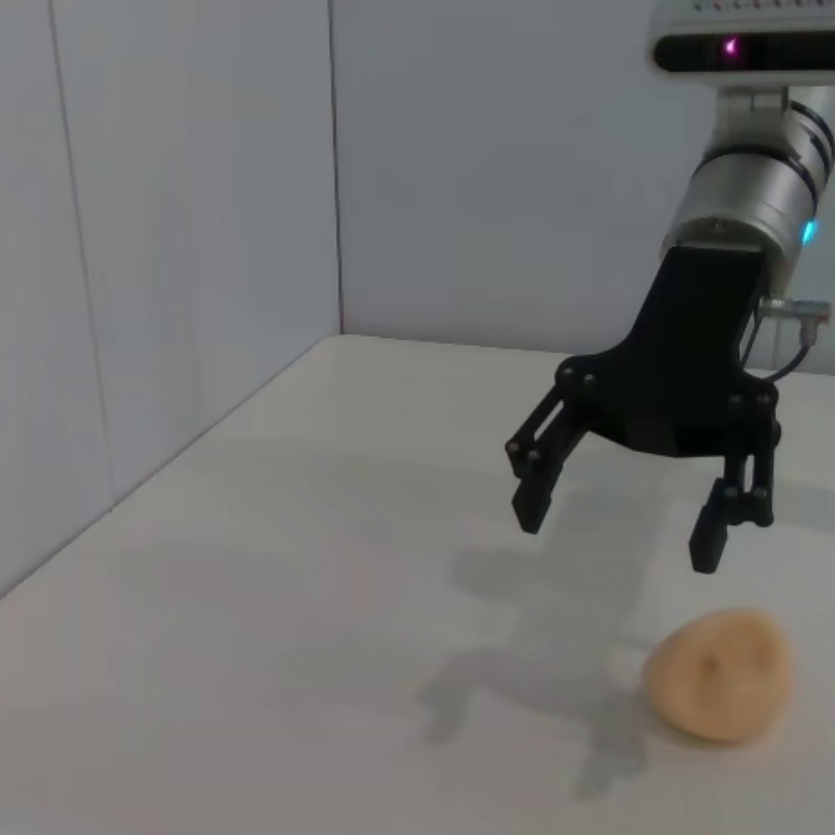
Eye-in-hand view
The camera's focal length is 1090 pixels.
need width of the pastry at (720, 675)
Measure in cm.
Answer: About 6.4 cm
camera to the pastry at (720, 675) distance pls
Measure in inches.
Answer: About 18.8 in
